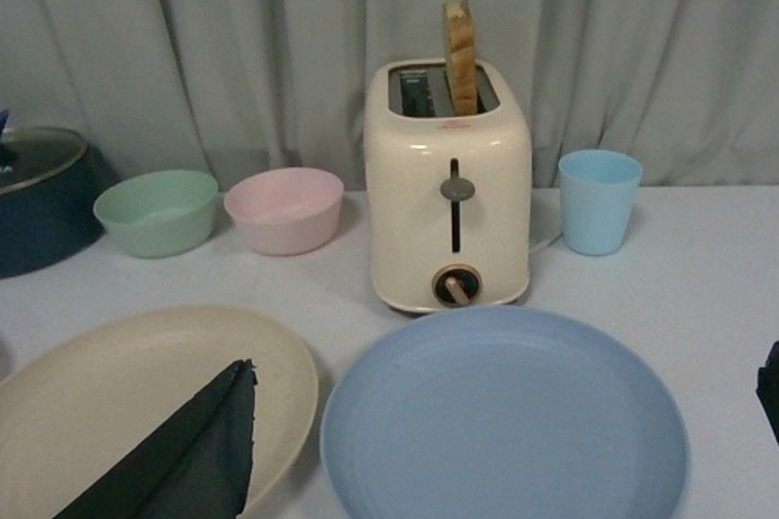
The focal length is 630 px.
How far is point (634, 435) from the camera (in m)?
0.398
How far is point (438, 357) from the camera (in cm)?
46.6
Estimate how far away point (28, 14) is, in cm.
60.2
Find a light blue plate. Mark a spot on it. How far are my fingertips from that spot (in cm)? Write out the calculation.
Where the fingertips would meet: at (481, 364), depth: about 10.0 cm
Light blue plate: at (506, 450), depth: about 39.8 cm
Forward = object depth - fingertip depth = 39.8 - 10.0 = 29.8 cm
Right of the fingertips: about 3.9 cm
Down from the fingertips: about 12.2 cm
Distance = sqrt(forward^2 + right^2 + down^2) = sqrt(29.8^2 + 3.9^2 + 12.2^2) = 32.4 cm
